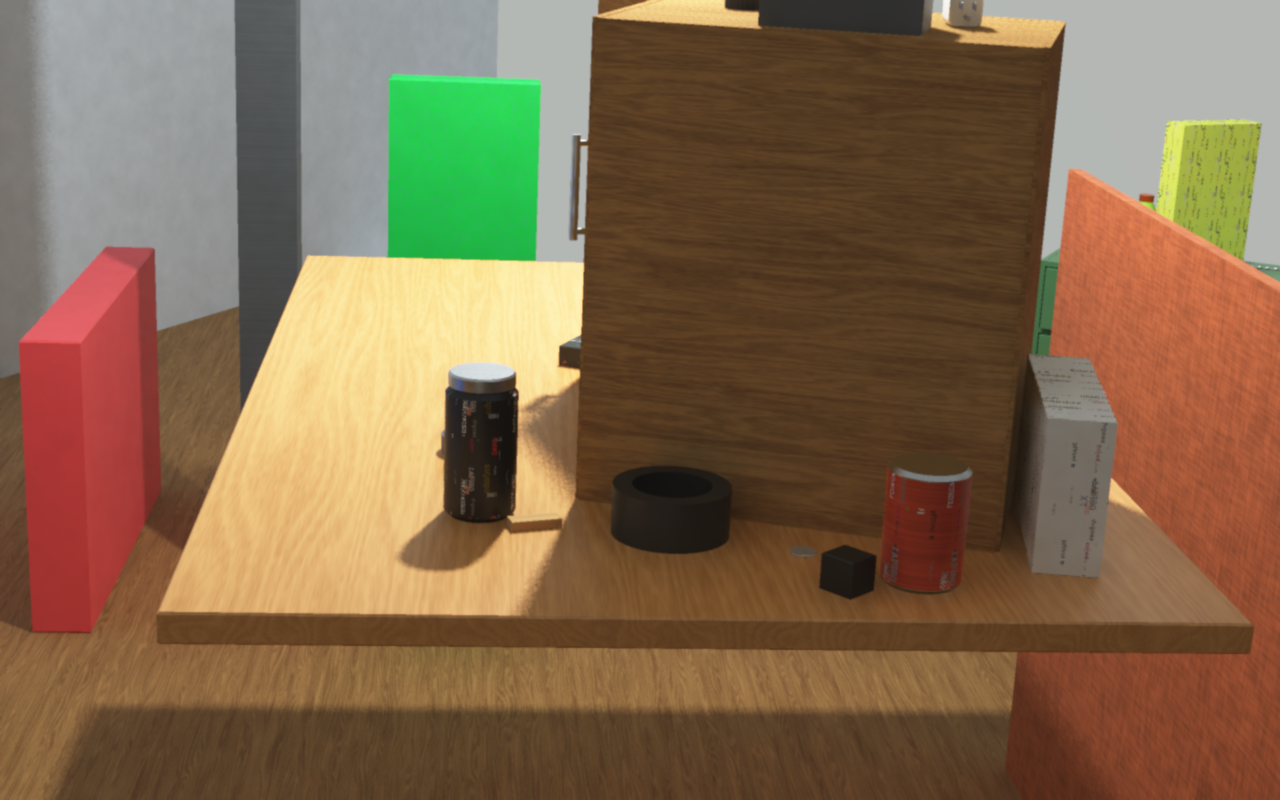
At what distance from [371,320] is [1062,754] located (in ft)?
4.128

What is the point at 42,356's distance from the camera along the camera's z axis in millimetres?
3486

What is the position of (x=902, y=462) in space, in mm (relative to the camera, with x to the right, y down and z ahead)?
(231, 55, 1704)

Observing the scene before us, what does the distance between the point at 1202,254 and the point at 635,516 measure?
1.009 meters

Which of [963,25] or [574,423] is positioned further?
[574,423]

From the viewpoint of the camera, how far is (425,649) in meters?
3.641

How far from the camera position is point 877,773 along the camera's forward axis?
10.610 ft

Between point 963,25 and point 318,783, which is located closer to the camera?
point 963,25

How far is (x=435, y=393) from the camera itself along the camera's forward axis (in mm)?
2240

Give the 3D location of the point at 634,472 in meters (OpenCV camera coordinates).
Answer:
(-0.005, 0.069, 1.841)

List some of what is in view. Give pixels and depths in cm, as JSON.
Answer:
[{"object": "block", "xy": [847, 572], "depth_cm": 167.8}, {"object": "can", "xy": [925, 523], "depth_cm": 168.0}]

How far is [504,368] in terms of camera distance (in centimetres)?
182.6

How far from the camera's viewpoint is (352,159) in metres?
6.574

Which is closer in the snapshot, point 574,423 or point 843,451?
point 843,451

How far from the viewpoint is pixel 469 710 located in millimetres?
3397

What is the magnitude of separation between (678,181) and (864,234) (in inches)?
7.07

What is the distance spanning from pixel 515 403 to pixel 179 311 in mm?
4276

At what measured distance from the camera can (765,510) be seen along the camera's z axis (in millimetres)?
1858
